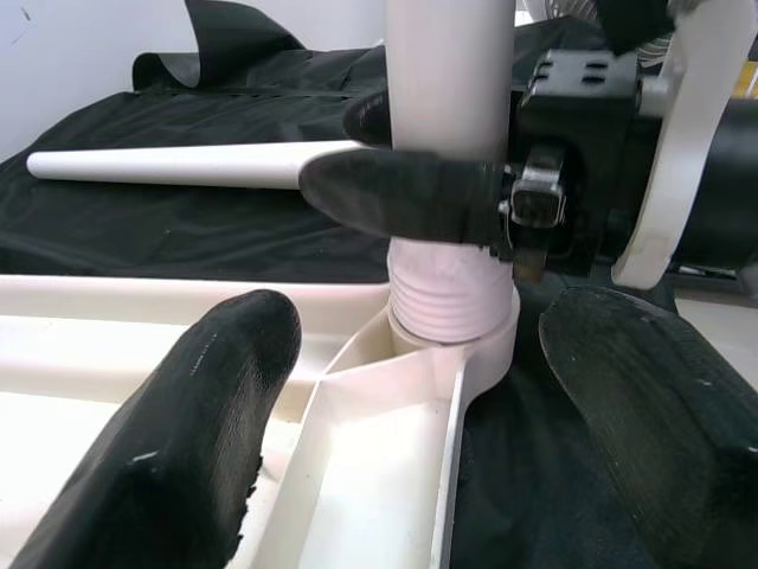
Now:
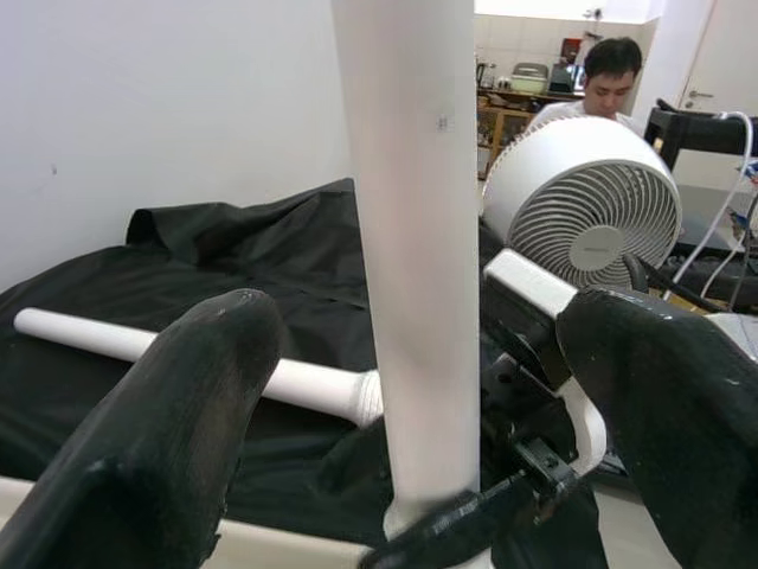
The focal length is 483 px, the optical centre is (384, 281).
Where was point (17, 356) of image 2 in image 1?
[33, 194]
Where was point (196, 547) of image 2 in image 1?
on the gripper
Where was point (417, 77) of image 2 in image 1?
out of view
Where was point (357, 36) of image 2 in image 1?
out of view
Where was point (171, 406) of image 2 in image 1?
on the gripper
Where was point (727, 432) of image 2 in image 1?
on the gripper
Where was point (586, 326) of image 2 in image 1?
on the gripper
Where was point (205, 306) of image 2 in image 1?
on the gripper
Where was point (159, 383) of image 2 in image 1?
on the gripper
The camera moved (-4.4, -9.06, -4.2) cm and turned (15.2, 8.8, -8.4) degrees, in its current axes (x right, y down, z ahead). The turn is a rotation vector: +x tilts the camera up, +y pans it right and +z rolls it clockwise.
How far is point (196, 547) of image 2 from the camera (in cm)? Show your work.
Same point in image 1: it moves with the camera, so can't triangulate
Estimated depth ≈ 6.4 cm
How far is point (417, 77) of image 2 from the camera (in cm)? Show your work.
Same point in image 1: out of view, so can't triangulate
Estimated depth ≈ 11.8 cm
